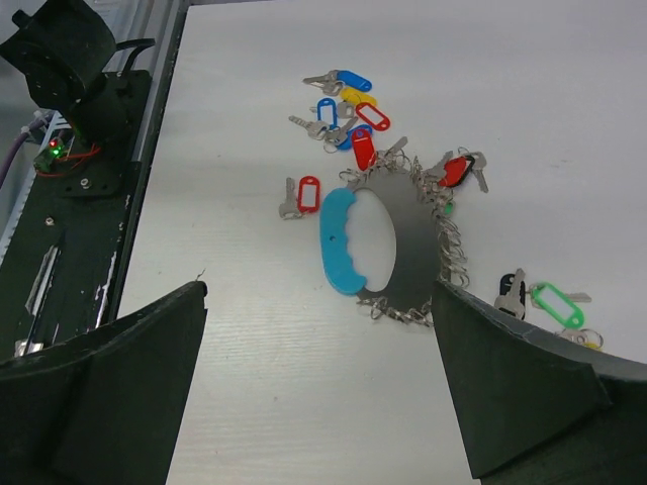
Input: Estimate depth: the spot at [521, 448]. Reply in plain English.
Output: Somewhere near 3.3 in.
Input: Looking at this photo, is the spot at [531, 58] or the spot at [510, 269] farther from where the picture was taken? Reply in plain English.
Output: The spot at [531, 58], by depth.
Input: Please tell me the depth of the spot at [297, 148] as seen from the camera. Reply in plain English.
Output: That's 17.7 in.
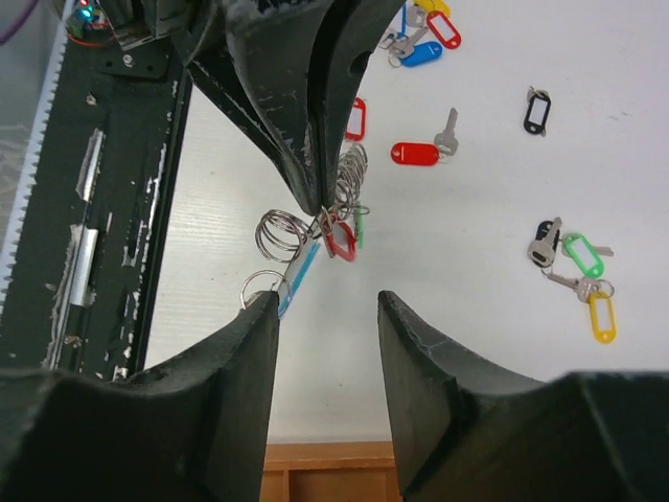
Input: Estimate depth: the spot at [226, 60]. Reply in plain English.
Output: Somewhere near 5.4 in.
Input: Looking at this photo, is the spot at [193, 19] or the spot at [570, 31] farther from where the picture was taken? Reply in plain English.
Output: The spot at [570, 31], by depth.
Input: Please tell me the depth of the spot at [460, 19] as seen from the camera. Reply in plain English.
Output: That's 17.6 in.
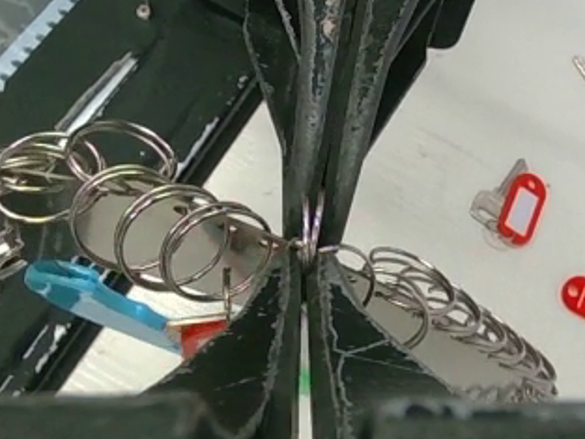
Input: Estimate depth: the spot at [531, 155]. Reply in plain English.
Output: Somewhere near 17.5 in.
Input: Looking at this photo, is the spot at [460, 215] or the spot at [380, 114] farther from where the picture was taken? Reply in plain English.
Output: The spot at [460, 215], by depth.
Input: Please tell me the depth of the spot at [490, 32] as seen from the camera. Reply in plain English.
Output: That's 18.8 in.
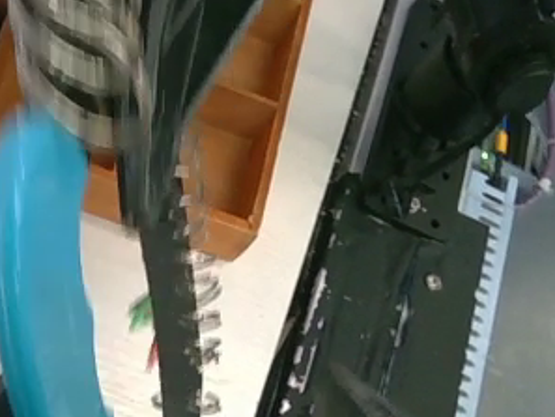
Input: Estimate depth: the spot at [180, 38]. Reply in plain English.
Output: Somewhere near 6.0 in.
Input: Looking at this photo, is the spot at [339, 105] or the spot at [103, 214] farther from where the picture was taken? Reply in plain English.
Output: The spot at [339, 105], by depth.
Input: Please tell me the depth of the spot at [533, 133] as seen from the camera. Reply in plain English.
Output: That's 23.4 in.
